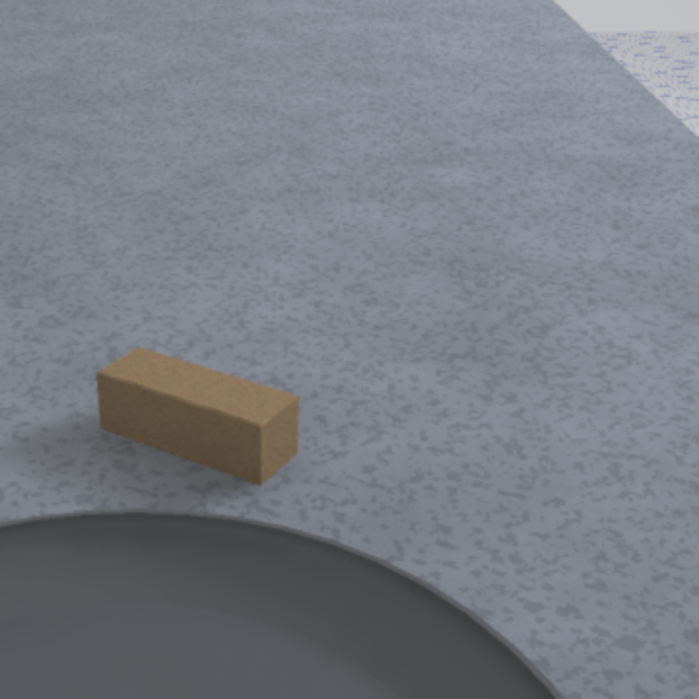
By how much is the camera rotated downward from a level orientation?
27°
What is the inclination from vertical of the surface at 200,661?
90°
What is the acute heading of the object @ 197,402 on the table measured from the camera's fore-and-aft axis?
62°
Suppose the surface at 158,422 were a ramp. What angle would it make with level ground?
90°
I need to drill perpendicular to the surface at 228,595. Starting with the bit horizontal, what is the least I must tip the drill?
70°
